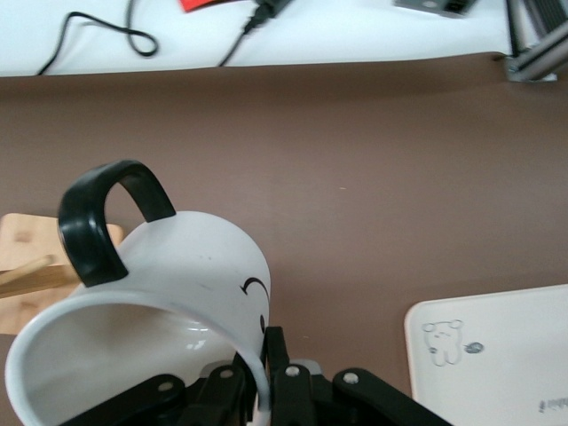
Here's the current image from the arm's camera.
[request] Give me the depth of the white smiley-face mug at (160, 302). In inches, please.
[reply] 4.1 in
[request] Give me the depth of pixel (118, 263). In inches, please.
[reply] 4.3 in
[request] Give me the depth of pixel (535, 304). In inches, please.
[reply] 20.1 in
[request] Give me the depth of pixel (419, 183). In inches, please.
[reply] 20.4 in
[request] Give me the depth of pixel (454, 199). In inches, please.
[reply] 20.5 in
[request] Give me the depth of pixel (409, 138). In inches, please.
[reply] 20.6 in
